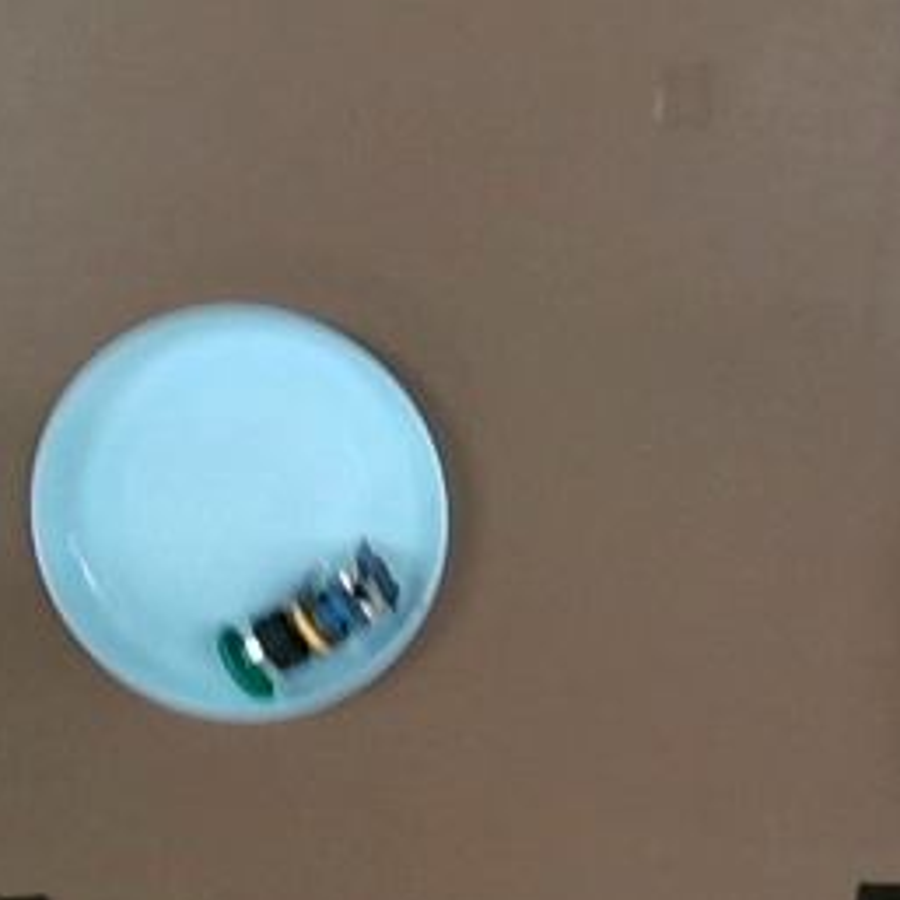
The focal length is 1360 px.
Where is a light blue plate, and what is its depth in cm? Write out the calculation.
Position in the image: (232, 442)
Opposite edges: (33, 513), (446, 513)
Size in pixels = 446 − 33 = 413 px
True size ≈ 18.6 cm
Depth = focal length × true size ÷ size in pixels = 1360 × 18.6 ÷ 413 = 61.2 cm
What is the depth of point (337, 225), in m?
0.61
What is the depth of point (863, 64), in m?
0.60
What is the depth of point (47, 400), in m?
0.62
